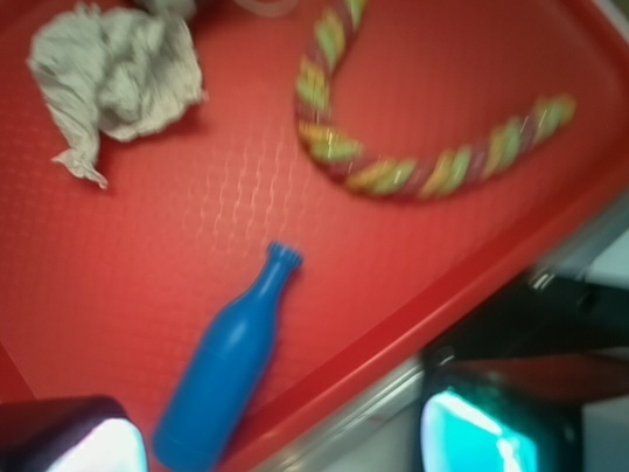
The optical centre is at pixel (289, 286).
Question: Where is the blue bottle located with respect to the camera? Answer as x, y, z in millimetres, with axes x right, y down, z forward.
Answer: (-35, 51, 160)

